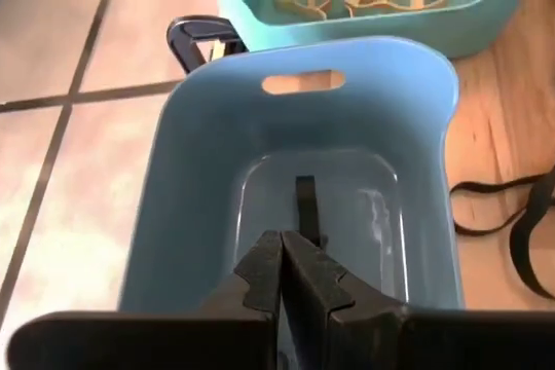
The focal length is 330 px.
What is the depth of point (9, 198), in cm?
168.1
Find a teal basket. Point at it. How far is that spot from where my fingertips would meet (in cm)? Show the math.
Where the fingertips would meet: pixel (282, 246), depth ≈ 11.0 cm
Teal basket: pixel (458, 29), depth ≈ 27.2 cm
Ahead = object depth − fingertip depth = 27.2 − 11.0 = 16.2 cm
Right of the fingertips ≈ 16.1 cm
Down from the fingertips ≈ -15.0 cm
Total distance = √(ahead² + right² + down²) = √(16.2² + 16.1² + (-15.0)²) = 27.3 cm
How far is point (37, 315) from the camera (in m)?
1.38
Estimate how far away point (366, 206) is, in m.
0.28
